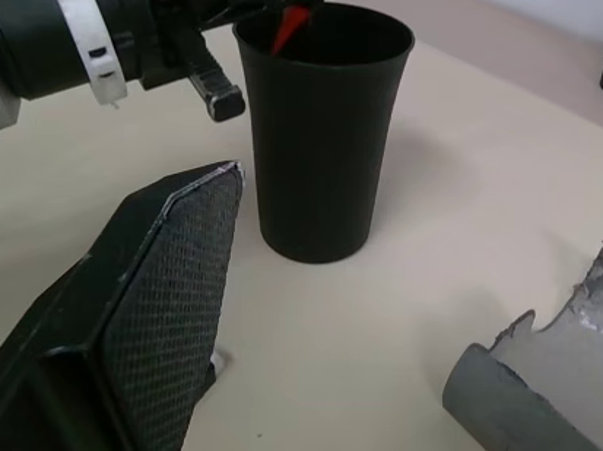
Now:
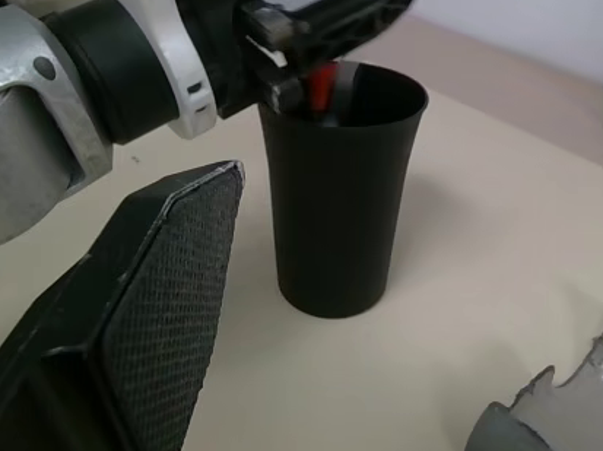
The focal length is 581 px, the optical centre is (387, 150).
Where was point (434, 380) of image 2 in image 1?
[415, 324]
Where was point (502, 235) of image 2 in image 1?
[487, 185]
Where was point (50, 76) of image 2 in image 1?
moved
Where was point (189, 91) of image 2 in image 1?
moved
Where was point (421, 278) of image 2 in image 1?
[404, 225]
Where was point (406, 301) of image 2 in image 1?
[389, 248]
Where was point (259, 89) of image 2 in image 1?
moved
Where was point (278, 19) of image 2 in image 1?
moved
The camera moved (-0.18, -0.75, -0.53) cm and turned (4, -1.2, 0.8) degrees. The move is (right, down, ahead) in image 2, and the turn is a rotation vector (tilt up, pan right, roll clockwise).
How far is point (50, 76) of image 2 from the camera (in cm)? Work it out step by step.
Same point in image 1: it moved, so can't triangulate
Depth: about 16.5 cm
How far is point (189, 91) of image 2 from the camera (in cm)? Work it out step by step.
Same point in image 1: it moved, so can't triangulate
Depth: about 19.4 cm
